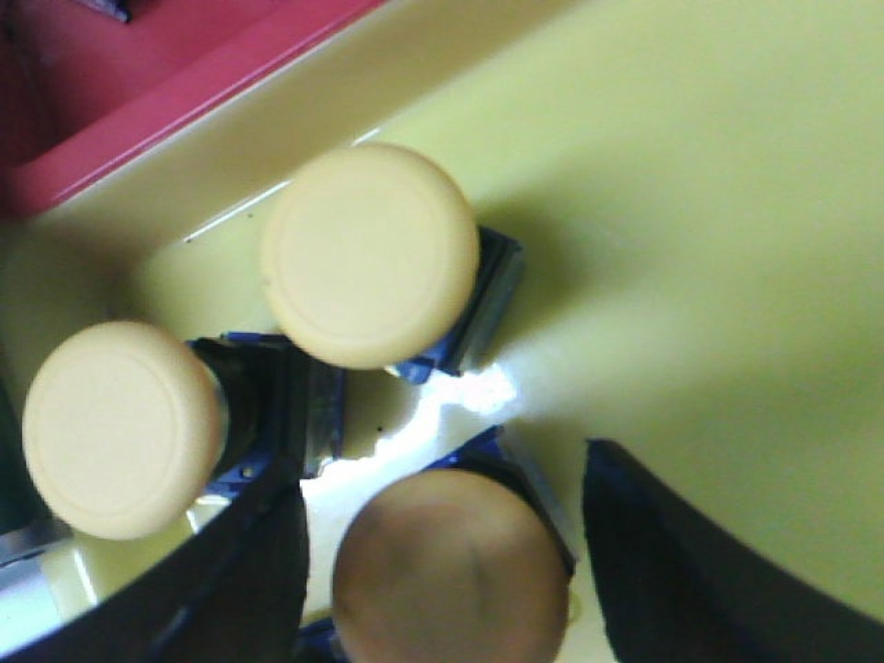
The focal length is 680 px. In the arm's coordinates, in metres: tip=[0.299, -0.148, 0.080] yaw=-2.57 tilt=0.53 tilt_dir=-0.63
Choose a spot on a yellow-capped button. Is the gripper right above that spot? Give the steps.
Yellow-capped button: pixel (369, 252)
Spot straight below the gripper: (454, 502)
Error right in the picture: about -0.010 m
Error up in the picture: about 0.041 m
Picture right, in the arm's axes = (cos(yaw), sin(yaw)) = (cos(-2.57), sin(-2.57)) = (-0.841, -0.541)
Picture up, in the arm's axes = (-sin(yaw), cos(yaw)) = (0.541, -0.841)
Move = error right * picture right + error up * picture up = -0.010 * (-0.841, -0.541) + 0.041 * (0.541, -0.841) = (0.031, -0.029) m
Target = tip + move = (0.299, -0.148) + (0.031, -0.029) = (0.330, -0.177) m
Length of the move = sqrt(0.031^2 + (-0.029)^2) = 0.042 m
Lined up (within 0.02 m)? 0.042 >= 0.02, so no
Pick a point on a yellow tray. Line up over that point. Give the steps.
Yellow tray: pixel (677, 155)
Spot straight below the gripper: (454, 502)
Error right in the picture: about 0.048 m
Error up in the picture: about 0.078 m
Picture right, in the arm's axes = (cos(yaw), sin(yaw)) = (cos(-2.57), sin(-2.57)) = (-0.841, -0.541)
Picture up, in the arm's axes = (-sin(yaw), cos(yaw)) = (0.541, -0.841)
Move = error right * picture right + error up * picture up = 0.048 * (-0.841, -0.541) + 0.078 * (0.541, -0.841) = (0.002, -0.092) m
Target = tip + move = (0.299, -0.148) + (0.002, -0.092) = (0.301, -0.240) m
Length of the move = sqrt(0.002^2 + (-0.092)^2) = 0.092 m
Lined up to begin with (within 0.02 m)? 0.092 >= 0.02, so no
